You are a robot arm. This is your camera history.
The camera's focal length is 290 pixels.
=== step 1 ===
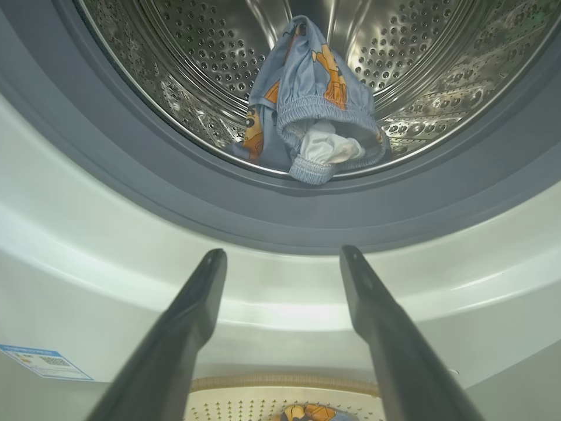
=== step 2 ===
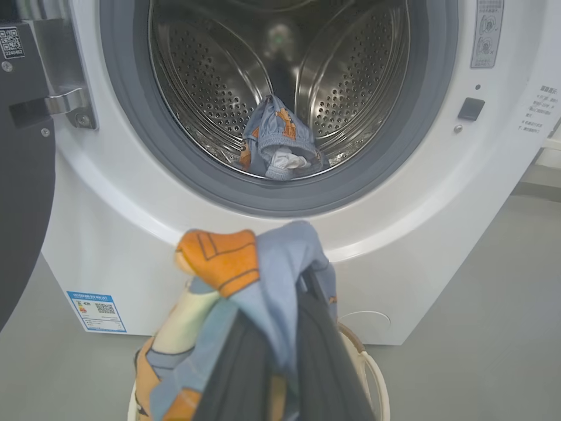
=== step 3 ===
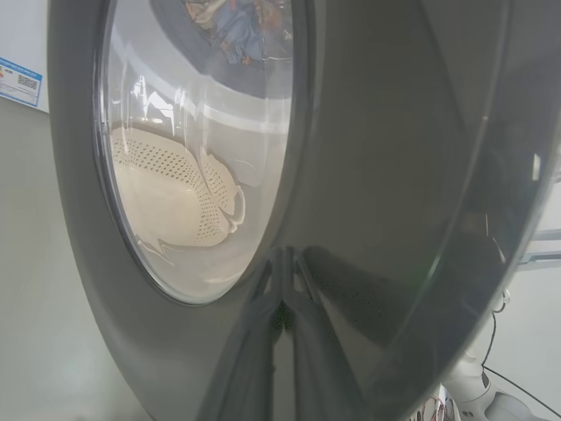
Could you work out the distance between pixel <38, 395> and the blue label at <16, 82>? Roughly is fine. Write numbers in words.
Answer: nineteen inches
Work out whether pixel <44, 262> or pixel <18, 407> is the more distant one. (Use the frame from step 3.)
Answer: pixel <44, 262>
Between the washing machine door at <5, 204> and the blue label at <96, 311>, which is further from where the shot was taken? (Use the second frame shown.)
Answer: the blue label
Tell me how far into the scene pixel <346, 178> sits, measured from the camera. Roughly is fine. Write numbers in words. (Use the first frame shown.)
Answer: eight inches
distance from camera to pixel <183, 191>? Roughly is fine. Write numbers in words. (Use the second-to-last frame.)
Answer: thirteen inches
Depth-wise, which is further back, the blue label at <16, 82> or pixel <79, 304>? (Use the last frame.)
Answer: pixel <79, 304>
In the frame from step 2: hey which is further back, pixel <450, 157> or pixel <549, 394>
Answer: pixel <549, 394>
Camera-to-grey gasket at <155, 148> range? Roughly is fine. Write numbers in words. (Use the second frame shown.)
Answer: twelve inches
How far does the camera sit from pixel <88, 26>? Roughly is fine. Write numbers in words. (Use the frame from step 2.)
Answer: nine inches
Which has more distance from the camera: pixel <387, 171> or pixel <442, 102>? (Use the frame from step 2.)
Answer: pixel <387, 171>
